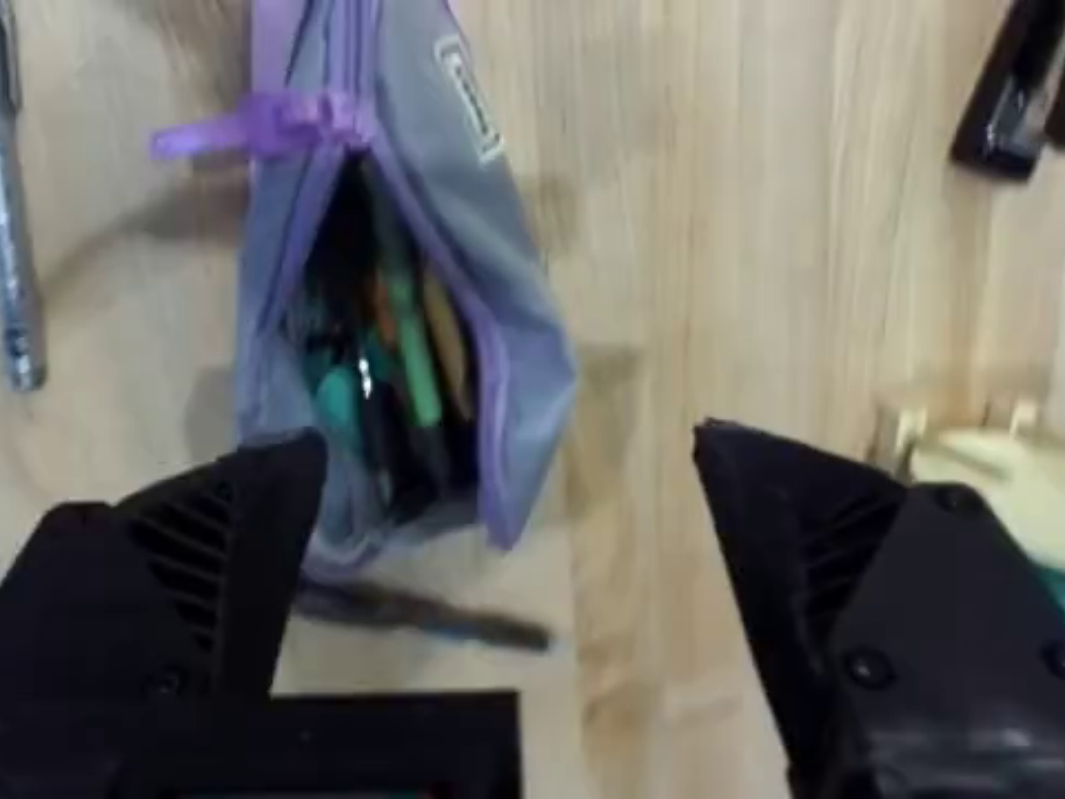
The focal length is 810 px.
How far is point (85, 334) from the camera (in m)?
0.309
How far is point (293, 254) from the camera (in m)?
0.232
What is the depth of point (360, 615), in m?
0.362
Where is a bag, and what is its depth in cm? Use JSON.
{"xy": [364, 125], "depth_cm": 22.1}
